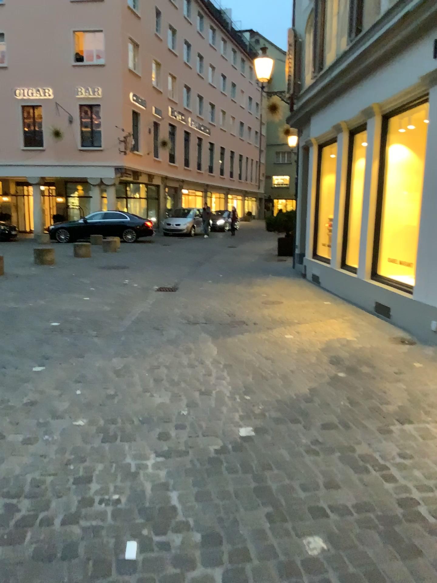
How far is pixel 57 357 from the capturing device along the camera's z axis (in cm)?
432

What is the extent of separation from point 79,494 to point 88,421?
32.2 inches

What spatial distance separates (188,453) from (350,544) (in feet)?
3.30

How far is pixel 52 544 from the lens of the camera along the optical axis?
191 cm

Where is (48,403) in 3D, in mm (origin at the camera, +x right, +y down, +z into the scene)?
(-1177, 818, 3336)

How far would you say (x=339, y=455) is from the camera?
8.54ft

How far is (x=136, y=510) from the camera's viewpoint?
2137mm

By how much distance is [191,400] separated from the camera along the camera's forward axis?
337 centimetres

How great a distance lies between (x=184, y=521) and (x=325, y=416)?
1341mm

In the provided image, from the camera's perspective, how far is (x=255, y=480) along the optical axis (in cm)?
237

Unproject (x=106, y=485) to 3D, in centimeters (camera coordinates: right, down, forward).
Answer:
(-54, 97, 233)

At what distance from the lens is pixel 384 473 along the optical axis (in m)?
2.43

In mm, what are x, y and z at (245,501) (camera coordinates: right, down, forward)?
(130, 990, 2207)

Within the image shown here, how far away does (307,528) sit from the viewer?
201 cm

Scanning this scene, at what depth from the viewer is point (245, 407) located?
10.7 feet
